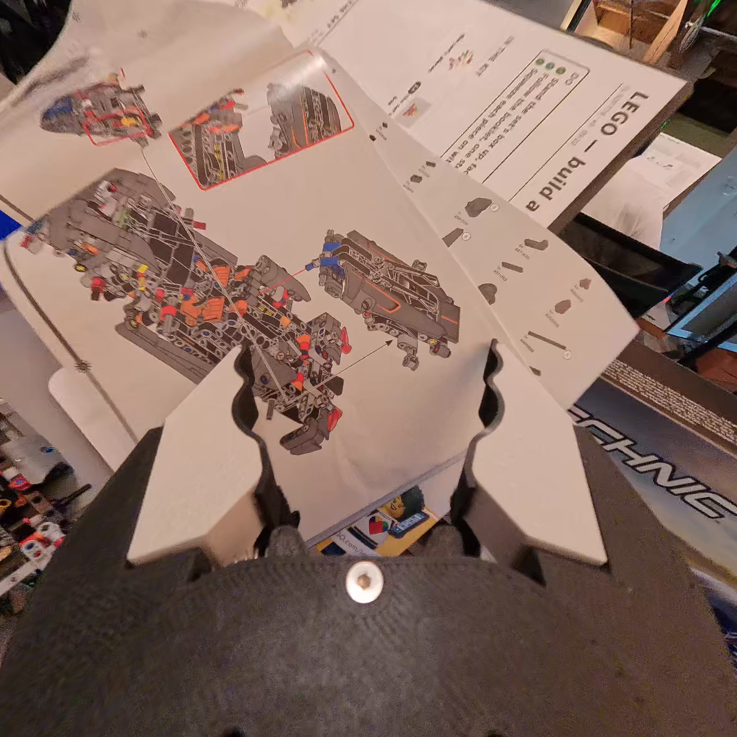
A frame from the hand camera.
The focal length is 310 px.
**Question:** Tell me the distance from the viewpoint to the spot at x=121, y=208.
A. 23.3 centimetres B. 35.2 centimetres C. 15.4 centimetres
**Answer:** C

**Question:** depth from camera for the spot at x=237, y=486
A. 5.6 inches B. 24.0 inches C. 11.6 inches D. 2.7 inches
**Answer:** D

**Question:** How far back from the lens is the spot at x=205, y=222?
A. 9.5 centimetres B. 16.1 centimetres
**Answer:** B

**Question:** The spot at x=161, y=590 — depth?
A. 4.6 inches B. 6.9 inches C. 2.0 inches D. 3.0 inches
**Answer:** C

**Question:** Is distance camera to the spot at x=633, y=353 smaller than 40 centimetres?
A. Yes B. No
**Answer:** A

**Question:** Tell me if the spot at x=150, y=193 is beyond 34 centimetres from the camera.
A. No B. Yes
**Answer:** A

